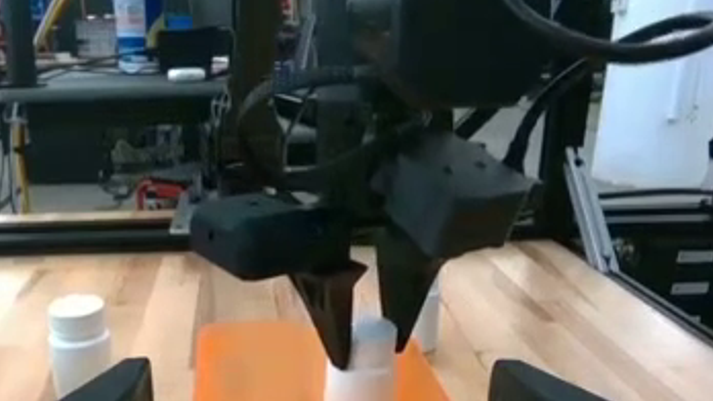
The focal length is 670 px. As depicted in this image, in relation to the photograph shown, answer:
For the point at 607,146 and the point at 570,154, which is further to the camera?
the point at 607,146

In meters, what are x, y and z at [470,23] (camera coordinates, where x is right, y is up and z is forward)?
(0.038, 0.061, 0.247)

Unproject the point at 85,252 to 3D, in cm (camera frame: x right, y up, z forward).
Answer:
(-31.1, -5.8, 72.5)

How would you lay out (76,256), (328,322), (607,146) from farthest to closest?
(607,146), (76,256), (328,322)

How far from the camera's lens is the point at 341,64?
1.034 feet

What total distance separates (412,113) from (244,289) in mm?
372

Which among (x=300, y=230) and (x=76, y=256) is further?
(x=76, y=256)

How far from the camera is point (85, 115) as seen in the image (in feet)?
3.364

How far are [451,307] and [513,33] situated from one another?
0.403 m

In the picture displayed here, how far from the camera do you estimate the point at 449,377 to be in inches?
19.67

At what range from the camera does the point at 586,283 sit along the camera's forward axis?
69.6cm

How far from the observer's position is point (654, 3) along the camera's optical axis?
3.569 meters

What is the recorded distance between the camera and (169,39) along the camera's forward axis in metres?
1.319

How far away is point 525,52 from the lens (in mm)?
256

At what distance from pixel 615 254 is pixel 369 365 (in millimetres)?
465

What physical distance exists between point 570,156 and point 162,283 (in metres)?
0.478

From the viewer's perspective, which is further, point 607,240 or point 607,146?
point 607,146

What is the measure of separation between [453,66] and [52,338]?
0.320 m

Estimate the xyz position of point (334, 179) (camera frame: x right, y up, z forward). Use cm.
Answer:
(-1.2, 1.0, 32.9)

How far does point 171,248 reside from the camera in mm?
741

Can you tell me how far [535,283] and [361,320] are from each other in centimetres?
35.1

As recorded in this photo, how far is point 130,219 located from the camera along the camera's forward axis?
782mm

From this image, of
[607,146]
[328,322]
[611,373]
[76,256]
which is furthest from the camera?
[607,146]
